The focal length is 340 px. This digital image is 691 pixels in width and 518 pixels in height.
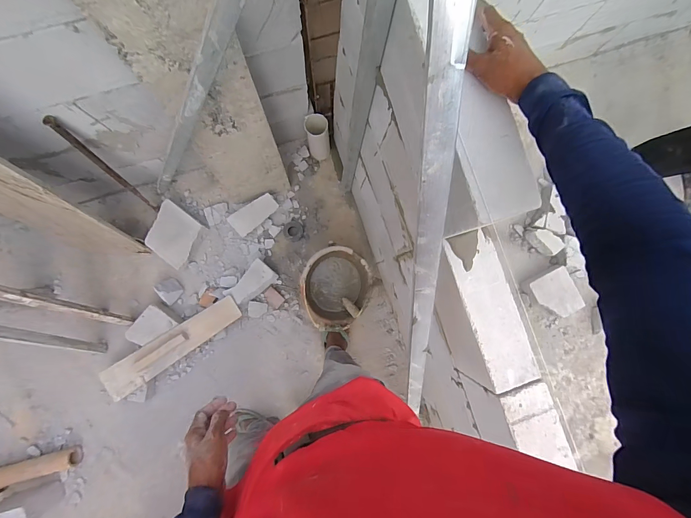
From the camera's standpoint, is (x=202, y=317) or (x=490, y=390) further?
(x=202, y=317)

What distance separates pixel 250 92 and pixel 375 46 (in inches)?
15.43

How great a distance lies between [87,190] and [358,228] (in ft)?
3.292

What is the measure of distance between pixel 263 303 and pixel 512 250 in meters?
1.086

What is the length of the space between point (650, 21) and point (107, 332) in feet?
8.190

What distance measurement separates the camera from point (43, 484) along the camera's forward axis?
1302 millimetres

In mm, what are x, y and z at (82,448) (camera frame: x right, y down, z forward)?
(-1019, 732, 1305)

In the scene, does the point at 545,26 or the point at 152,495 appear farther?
the point at 152,495

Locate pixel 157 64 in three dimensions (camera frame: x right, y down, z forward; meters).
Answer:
(-0.392, -0.406, 0.703)

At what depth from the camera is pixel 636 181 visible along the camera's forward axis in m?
0.319

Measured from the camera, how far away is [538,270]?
1437 mm

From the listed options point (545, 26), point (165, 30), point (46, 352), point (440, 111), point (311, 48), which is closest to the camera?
point (440, 111)

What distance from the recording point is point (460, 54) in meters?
0.282

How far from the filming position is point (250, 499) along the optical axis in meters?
0.416

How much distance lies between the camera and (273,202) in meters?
1.356

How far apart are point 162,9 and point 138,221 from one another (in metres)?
0.959

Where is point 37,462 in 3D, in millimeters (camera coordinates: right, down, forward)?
(-1169, 772, 1280)

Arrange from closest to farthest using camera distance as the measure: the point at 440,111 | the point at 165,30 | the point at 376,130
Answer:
the point at 440,111 < the point at 165,30 < the point at 376,130

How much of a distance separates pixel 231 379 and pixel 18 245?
102.6cm

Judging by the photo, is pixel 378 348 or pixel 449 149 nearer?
pixel 449 149

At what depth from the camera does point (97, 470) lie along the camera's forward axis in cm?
131.1

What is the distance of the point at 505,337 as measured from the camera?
66.2 cm

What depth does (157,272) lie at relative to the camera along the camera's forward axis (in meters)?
1.374
